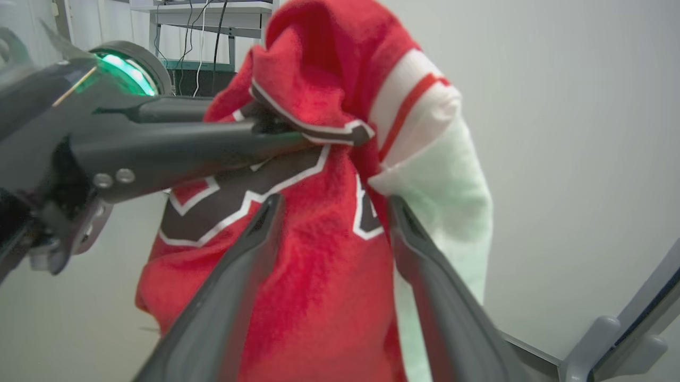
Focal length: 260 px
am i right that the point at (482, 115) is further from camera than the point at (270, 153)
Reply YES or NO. YES.
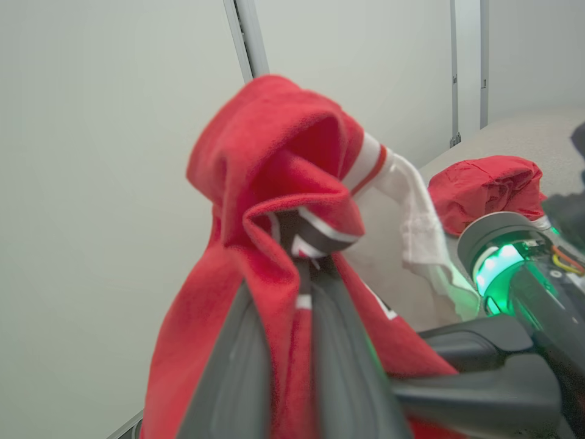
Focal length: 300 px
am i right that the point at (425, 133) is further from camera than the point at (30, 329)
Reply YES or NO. YES.
